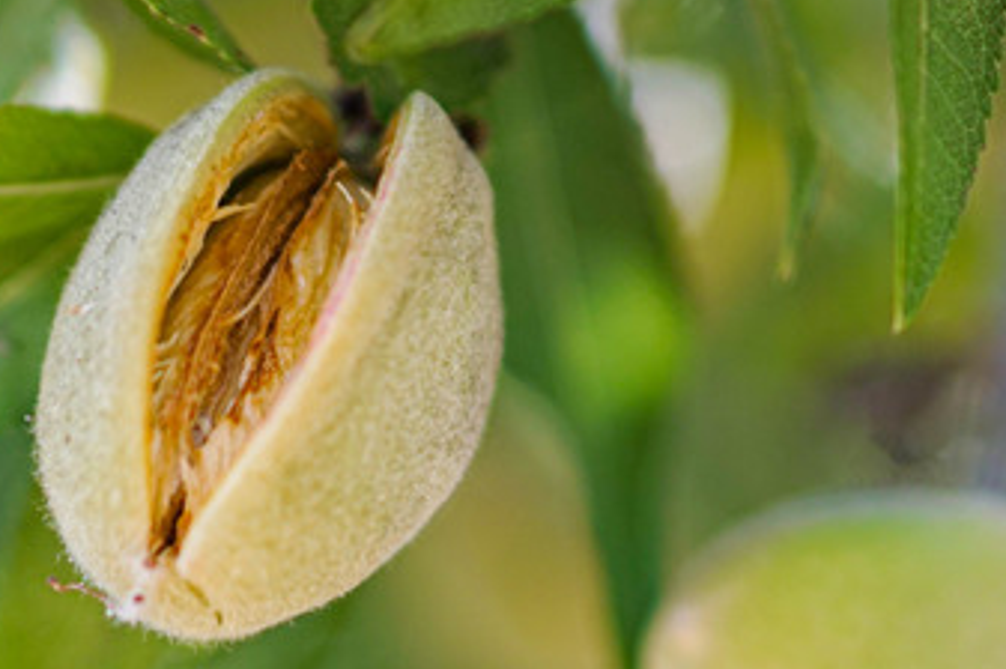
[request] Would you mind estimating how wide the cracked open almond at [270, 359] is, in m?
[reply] 0.037 m
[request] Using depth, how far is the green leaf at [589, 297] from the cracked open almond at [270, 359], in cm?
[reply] About 8.9 cm apart.
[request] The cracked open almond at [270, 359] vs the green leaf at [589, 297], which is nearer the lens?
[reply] It looks like the cracked open almond is nearer.
